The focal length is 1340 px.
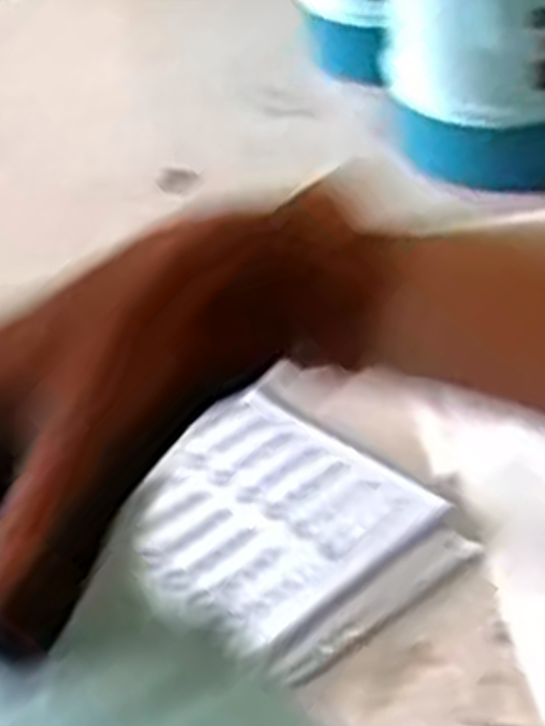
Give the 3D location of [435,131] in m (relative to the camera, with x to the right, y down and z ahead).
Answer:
(0.111, -0.157, 0.902)

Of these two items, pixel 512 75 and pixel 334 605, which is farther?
pixel 512 75

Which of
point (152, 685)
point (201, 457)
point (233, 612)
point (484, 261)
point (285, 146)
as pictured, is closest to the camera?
point (152, 685)

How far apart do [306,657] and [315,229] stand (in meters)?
0.291

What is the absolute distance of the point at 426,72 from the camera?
2.936 feet

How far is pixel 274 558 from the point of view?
2.040ft

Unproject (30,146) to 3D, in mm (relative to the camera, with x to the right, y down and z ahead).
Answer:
(-182, -162, 995)

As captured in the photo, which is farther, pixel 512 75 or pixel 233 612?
pixel 512 75

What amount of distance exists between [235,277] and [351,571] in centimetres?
31.7

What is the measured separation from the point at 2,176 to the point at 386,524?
0.466m

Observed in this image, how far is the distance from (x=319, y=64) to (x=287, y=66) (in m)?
0.031

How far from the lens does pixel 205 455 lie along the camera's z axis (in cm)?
67.3

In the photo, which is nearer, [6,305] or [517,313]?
[517,313]

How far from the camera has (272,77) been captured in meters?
1.071

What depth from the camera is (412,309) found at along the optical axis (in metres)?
0.356

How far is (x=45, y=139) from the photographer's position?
100.1cm

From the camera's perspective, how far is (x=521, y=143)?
87.7 cm

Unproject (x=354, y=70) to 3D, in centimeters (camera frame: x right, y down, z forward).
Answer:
(6.4, -22.6, 102.1)

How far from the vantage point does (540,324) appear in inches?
13.99

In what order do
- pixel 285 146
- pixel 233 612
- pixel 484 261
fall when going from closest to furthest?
pixel 484 261 → pixel 233 612 → pixel 285 146

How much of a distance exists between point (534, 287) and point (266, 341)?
0.237 ft

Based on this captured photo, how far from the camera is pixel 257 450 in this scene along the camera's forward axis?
0.674 meters

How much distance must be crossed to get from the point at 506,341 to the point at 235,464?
326 mm
